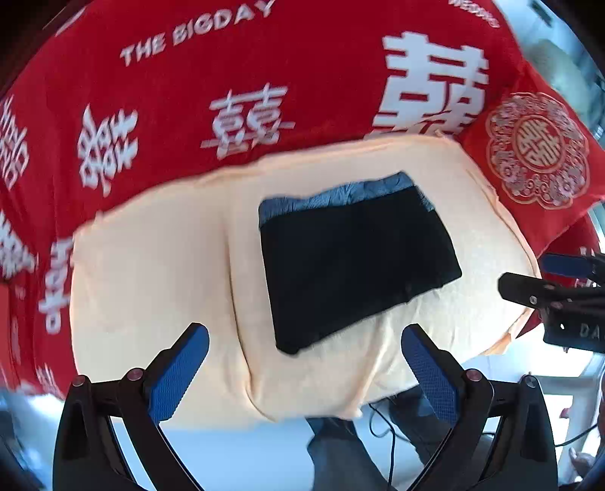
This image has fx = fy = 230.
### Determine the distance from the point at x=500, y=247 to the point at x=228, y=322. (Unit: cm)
55.1

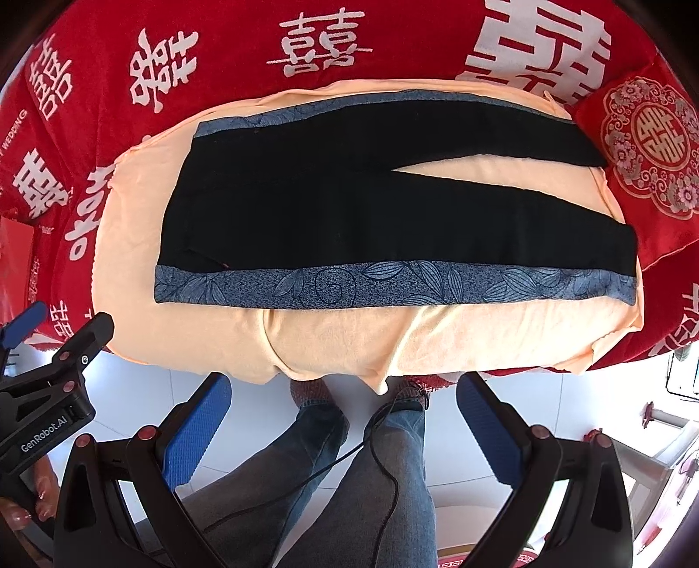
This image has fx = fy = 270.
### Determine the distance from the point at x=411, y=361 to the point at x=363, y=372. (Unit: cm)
6.9

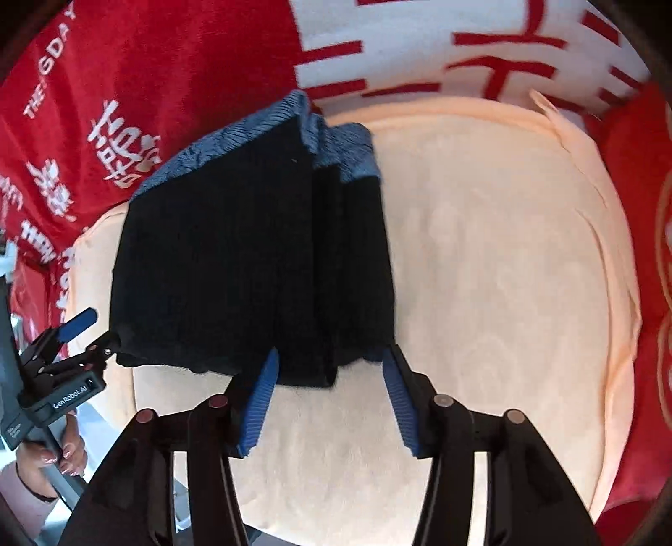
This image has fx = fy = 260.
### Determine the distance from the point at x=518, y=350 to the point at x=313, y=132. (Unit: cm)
19.0

